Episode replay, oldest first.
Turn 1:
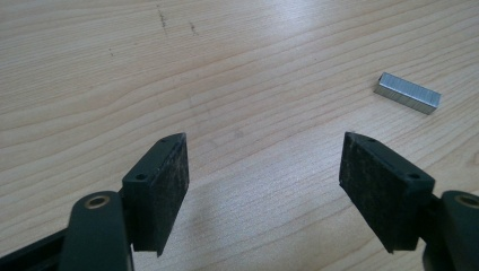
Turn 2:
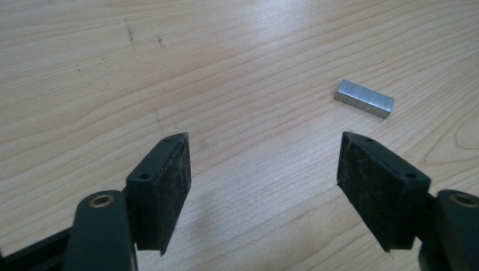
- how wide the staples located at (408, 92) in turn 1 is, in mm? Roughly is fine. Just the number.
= 14
